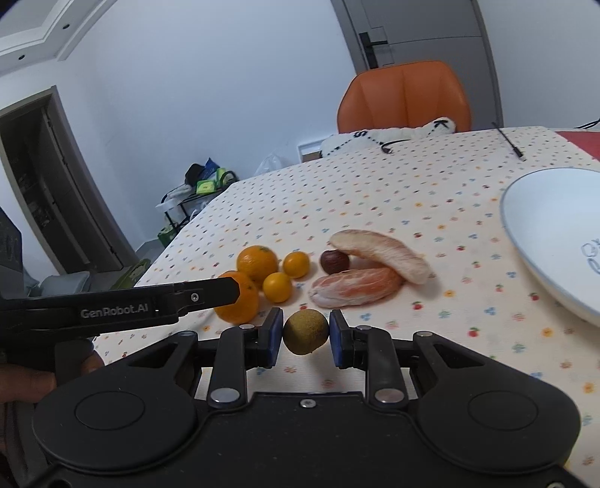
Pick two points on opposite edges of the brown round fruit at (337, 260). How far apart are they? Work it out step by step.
Physical span ≈ 2.4 cm
Edges: (320, 264), (348, 258)
Span in pixels = √((348 - 320)² + (264 - 258)²) = 29 px
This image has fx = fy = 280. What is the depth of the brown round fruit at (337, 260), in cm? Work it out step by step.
Distance from the camera = focal length × physical span / span in pixels = 280 × 2.4 / 29 = 23.2 cm
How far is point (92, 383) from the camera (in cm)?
4.8
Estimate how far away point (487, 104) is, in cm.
130.8
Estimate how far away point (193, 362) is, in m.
0.080
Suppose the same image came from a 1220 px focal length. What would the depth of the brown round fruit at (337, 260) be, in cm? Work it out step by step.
Distance from the camera = focal length × physical span / span in pixels = 1220 × 2.4 / 29 = 101.0 cm
